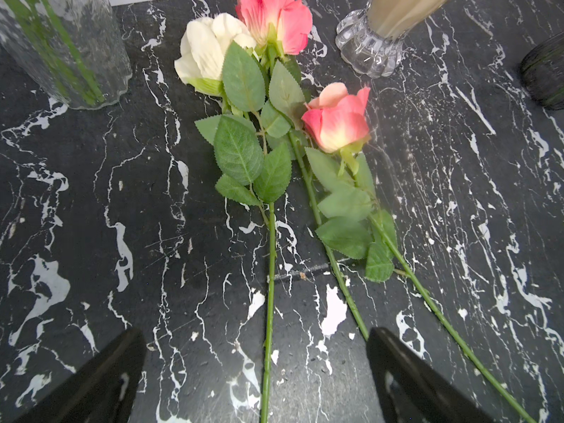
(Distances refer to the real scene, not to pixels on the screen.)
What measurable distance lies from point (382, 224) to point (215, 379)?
200 mm

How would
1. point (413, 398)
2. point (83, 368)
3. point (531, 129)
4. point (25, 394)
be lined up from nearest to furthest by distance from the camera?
1. point (83, 368)
2. point (413, 398)
3. point (25, 394)
4. point (531, 129)

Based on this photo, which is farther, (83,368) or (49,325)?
(49,325)

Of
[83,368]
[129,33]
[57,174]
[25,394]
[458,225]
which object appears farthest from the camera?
[458,225]

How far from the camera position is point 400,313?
248 millimetres

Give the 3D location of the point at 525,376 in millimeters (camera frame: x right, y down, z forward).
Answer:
(248, 158, 275)

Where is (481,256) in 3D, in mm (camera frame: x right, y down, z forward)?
(224, 47, 295)

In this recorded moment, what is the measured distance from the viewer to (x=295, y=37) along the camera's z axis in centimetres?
25.1

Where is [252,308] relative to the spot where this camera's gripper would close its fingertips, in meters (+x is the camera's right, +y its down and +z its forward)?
(-0.016, 0.030, 0.109)

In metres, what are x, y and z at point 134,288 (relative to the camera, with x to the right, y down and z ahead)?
(-0.119, 0.058, 0.179)

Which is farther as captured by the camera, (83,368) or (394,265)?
(394,265)

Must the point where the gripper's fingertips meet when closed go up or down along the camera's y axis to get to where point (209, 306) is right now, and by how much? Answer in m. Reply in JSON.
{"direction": "down", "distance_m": 0.026}

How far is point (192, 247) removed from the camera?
0.200 m

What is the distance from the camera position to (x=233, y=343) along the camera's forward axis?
194 millimetres

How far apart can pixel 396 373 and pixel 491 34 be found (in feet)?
1.753

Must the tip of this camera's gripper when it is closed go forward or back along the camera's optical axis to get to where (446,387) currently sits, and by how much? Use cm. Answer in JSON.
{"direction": "back", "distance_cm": 2.0}

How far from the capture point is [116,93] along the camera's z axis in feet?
0.664

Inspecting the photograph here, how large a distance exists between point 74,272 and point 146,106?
5.94 inches

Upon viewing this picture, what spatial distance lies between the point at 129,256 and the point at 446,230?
0.327 meters

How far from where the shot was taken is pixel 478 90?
1.197 feet

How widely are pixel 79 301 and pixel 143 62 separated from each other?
215 millimetres

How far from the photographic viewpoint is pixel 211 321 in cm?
19.2

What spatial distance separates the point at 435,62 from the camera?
0.352 metres

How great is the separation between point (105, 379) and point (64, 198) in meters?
0.182

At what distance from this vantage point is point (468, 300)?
276mm

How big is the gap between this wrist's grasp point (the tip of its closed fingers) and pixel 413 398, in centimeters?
5.5

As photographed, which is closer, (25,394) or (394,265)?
(25,394)
